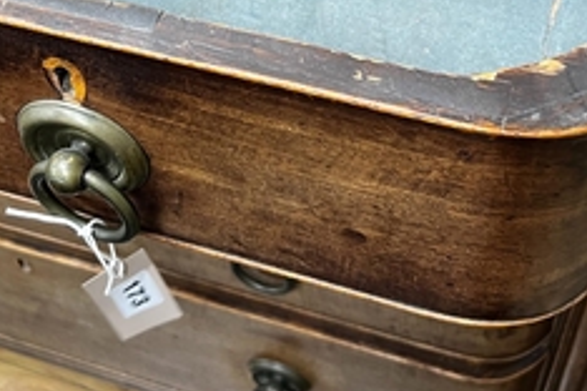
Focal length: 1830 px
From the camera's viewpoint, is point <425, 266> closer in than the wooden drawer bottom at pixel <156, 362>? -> Yes.
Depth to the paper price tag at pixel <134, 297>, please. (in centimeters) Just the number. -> 92.0
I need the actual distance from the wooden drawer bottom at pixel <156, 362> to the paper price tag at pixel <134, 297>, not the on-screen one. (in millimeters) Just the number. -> 158
